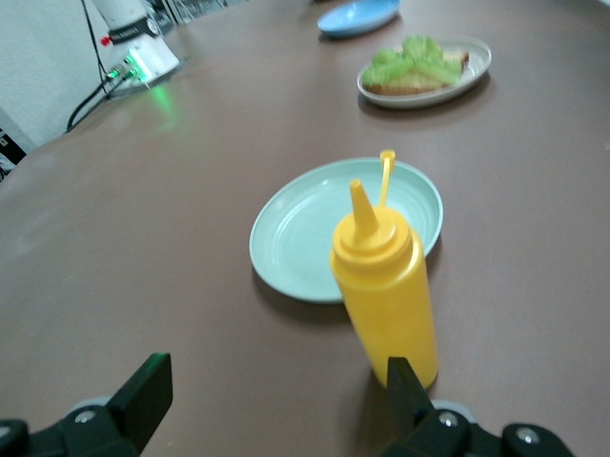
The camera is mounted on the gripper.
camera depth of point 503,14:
26.6 in
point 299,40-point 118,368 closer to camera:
point 118,368
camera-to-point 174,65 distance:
42.0 in
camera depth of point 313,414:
10.7 in
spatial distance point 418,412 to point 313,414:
7.1 in
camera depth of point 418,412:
4.4 in
